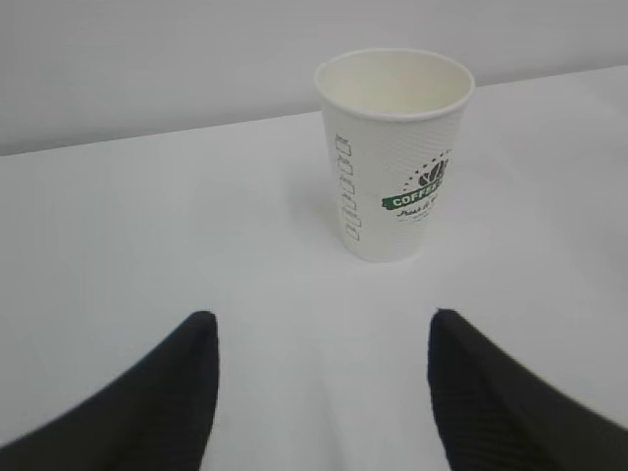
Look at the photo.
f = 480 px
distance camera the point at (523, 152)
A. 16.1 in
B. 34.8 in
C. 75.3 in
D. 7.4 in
A
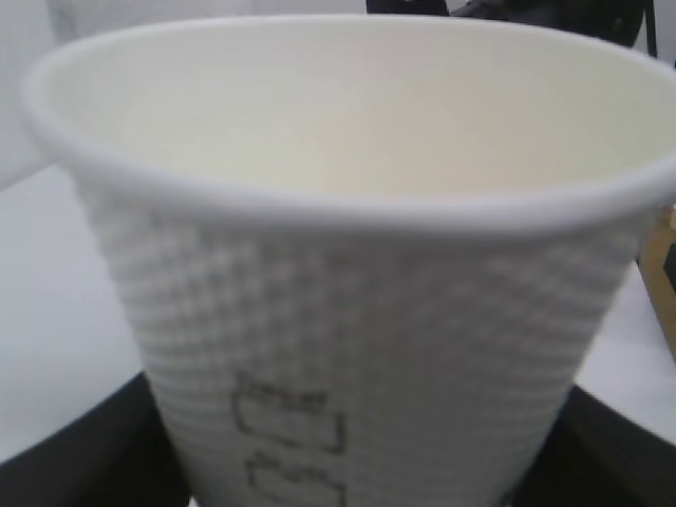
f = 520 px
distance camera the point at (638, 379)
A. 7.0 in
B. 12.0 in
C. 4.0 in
B
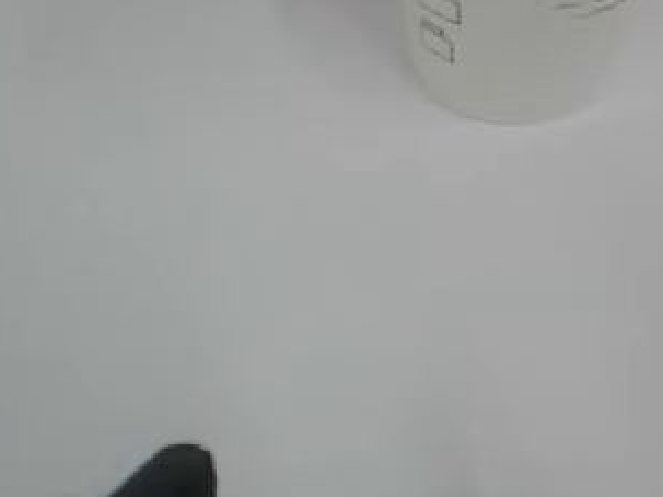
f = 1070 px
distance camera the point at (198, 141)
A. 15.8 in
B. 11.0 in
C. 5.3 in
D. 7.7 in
B
